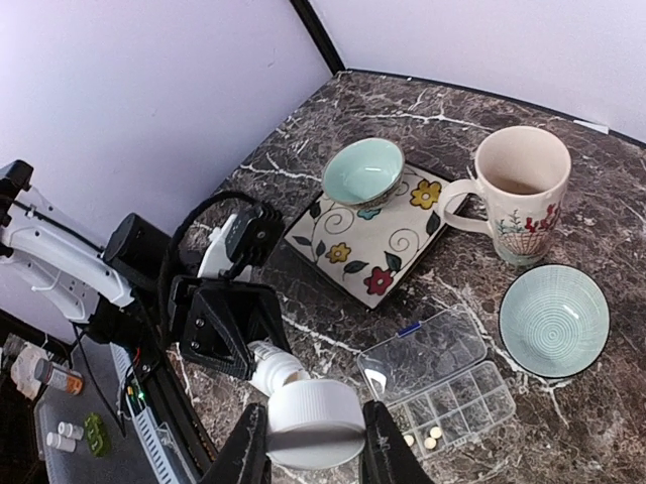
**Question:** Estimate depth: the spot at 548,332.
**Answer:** about 283 millimeters

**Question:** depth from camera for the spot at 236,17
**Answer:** about 640 millimeters

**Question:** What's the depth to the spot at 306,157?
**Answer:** about 650 millimeters

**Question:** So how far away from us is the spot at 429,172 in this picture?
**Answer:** about 467 millimeters

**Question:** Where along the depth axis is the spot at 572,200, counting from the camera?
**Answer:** about 356 millimeters

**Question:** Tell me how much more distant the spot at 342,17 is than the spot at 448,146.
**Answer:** about 164 millimeters

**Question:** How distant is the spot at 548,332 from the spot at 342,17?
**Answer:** about 729 millimeters

